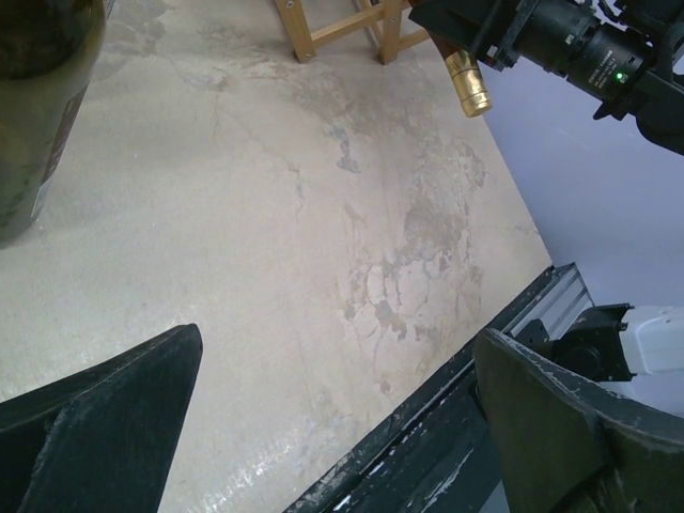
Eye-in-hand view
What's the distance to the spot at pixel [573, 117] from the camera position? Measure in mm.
about 708 mm

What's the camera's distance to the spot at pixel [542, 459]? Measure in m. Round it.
about 0.09 m

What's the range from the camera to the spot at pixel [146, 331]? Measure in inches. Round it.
about 13 in

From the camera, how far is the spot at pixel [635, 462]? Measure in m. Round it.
about 0.06 m

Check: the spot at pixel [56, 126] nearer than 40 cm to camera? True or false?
true

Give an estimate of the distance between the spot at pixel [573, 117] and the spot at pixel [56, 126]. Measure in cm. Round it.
about 72 cm

